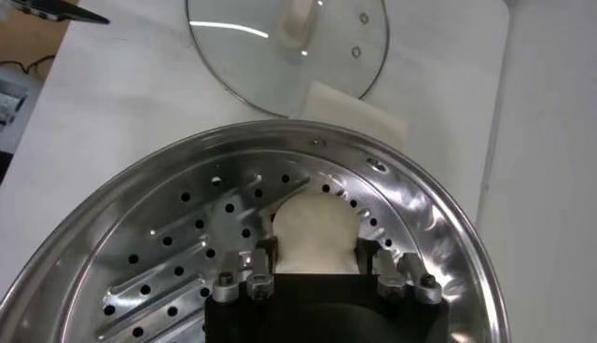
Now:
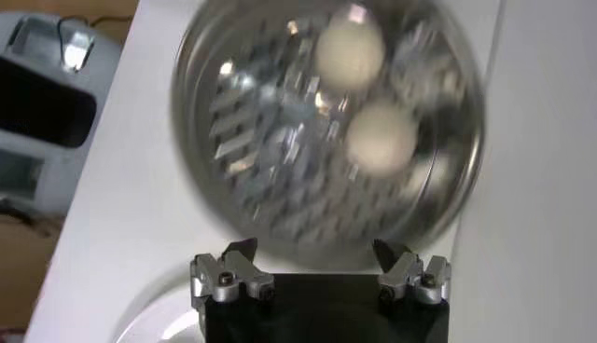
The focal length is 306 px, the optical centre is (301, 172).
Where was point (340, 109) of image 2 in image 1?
hidden
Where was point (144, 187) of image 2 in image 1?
out of view
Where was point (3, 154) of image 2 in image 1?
out of view
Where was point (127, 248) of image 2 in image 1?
out of view
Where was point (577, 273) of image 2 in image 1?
out of view
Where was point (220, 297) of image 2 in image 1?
on the gripper
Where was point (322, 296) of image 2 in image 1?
on the gripper
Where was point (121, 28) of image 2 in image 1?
hidden
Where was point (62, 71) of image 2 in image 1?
out of view
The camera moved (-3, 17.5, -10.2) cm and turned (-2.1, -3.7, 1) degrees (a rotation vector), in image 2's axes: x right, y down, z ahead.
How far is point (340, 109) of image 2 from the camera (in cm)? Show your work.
In image 1: hidden, so can't triangulate
Depth ≈ 34.0 cm
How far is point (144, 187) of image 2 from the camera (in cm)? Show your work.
In image 1: out of view, so can't triangulate
Depth ≈ 43.6 cm
